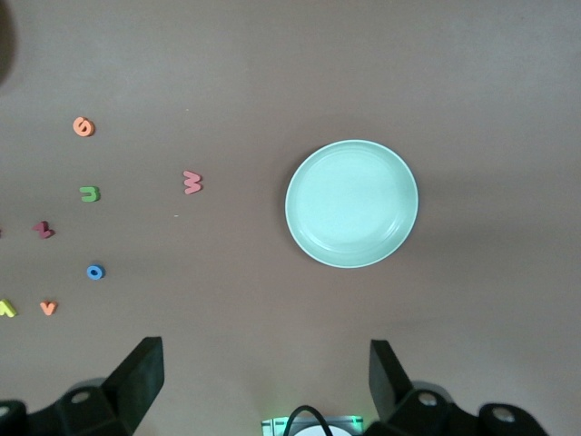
Compute the depth of the point at (355, 232) in camera coordinates.
Answer: That's 55.7 cm.
distance camera the green plate at (351, 203)
Answer: It's 54.3 cm away.
Using depth, how far is the green plate at (351, 203) from the point at (378, 94)?
Answer: I'd say 16.3 cm.
